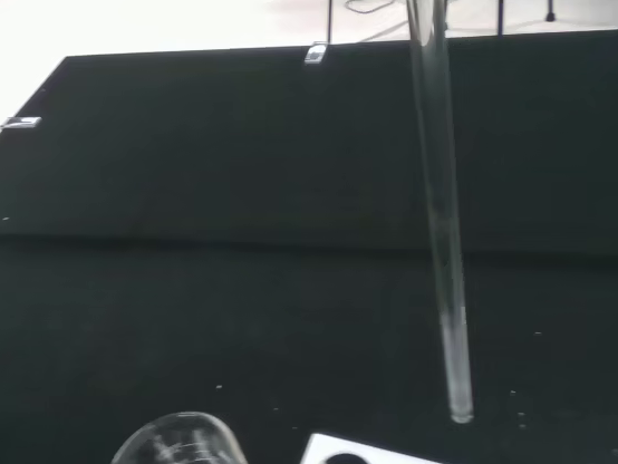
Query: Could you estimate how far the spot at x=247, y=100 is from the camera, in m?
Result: The camera is separated from the spot at x=247, y=100 by 0.757 metres.
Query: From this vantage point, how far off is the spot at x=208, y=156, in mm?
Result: From where the picture was taken, the spot at x=208, y=156 is about 693 millimetres away.
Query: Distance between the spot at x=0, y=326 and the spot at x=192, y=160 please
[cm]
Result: The real-world distance between the spot at x=0, y=326 and the spot at x=192, y=160 is approximately 24.0 centimetres.
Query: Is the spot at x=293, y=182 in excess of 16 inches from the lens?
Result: yes
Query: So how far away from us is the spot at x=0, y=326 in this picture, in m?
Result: From the lens, the spot at x=0, y=326 is about 0.568 metres away.
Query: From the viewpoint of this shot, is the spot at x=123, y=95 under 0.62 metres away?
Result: no
